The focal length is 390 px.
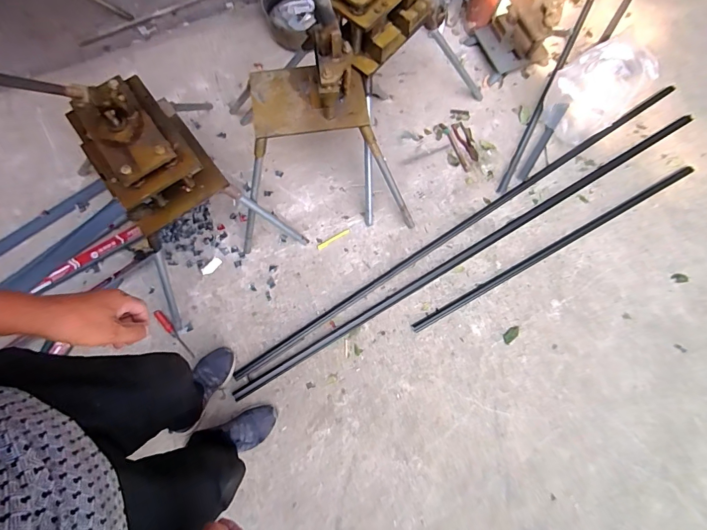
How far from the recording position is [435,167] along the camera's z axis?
1.437 metres

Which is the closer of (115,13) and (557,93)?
(557,93)

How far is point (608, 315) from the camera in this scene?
1.296 meters

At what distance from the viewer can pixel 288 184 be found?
1.429 m

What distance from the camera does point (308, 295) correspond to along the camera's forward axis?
1.315 meters

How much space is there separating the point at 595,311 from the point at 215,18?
1820 mm

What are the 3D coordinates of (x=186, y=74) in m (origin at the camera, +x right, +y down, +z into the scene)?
(-0.639, -0.726, 1.497)

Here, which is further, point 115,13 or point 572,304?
point 115,13

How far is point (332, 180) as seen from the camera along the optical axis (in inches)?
56.14

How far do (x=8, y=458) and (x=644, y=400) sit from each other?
150.4cm

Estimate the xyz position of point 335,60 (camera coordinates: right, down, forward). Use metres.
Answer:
(-0.043, -0.489, 0.936)

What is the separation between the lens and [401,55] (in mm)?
1531

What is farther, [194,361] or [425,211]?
[425,211]

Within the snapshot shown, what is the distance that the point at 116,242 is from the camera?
51.06 inches

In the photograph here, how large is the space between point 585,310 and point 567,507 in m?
0.600

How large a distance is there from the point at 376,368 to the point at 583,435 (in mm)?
657

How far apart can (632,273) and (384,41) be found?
3.614 ft

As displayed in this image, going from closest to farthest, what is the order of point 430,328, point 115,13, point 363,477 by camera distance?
point 363,477 → point 430,328 → point 115,13

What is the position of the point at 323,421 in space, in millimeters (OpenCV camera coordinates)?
(-92, 488, 1219)

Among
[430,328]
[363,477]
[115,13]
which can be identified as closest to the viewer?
[363,477]

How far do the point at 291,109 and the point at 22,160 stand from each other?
3.368ft

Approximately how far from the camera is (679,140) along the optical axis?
144.8 centimetres

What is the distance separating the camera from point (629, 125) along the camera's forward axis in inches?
57.58
